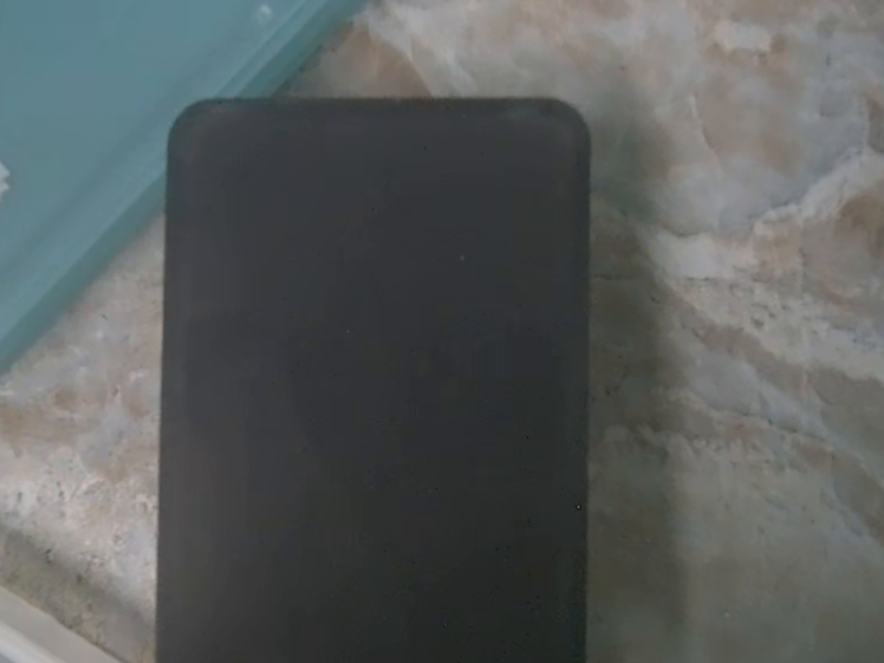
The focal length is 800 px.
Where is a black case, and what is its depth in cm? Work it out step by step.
Position in the image: (371, 469)
Edges: (157, 622), (585, 631)
Size in the image = √((585 − 157)² + (631 − 622)²) = 428 px
Actual size ≈ 6.5 cm
Depth = focal length × actual size / size in the image = 800 × 6.5 / 428 = 12.1 cm
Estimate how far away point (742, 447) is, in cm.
14.1
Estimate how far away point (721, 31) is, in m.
0.144
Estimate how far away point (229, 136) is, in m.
0.122
